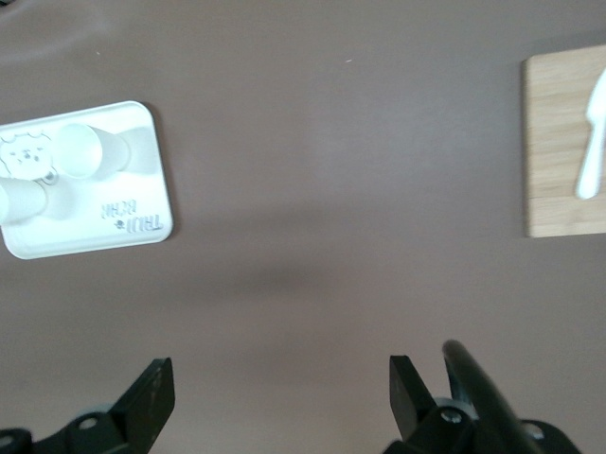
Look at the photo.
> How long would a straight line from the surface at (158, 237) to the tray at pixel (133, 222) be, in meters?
approximately 0.048 m
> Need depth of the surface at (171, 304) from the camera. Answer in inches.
approximately 23.8 in
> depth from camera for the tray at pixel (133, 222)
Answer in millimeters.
approximately 588 mm
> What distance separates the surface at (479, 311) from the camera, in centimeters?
approximately 53.9 cm
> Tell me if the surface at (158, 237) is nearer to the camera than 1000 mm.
yes
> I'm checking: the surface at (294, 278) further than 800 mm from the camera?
no
